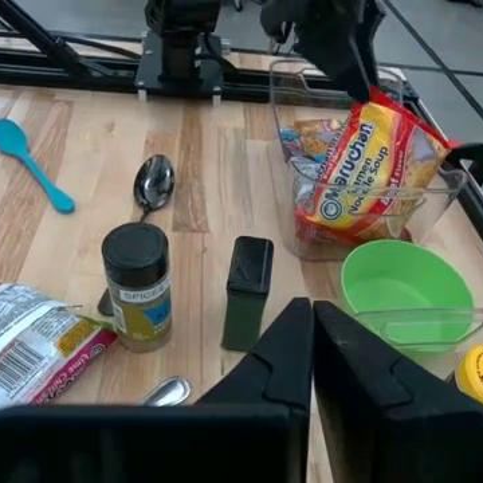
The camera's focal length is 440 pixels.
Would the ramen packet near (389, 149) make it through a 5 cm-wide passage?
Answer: Nope.
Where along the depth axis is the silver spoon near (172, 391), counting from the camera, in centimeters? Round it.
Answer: 33 cm.
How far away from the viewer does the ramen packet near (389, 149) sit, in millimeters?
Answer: 404 mm.
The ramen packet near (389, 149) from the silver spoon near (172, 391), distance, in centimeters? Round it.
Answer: Roughly 28 cm in a straight line.
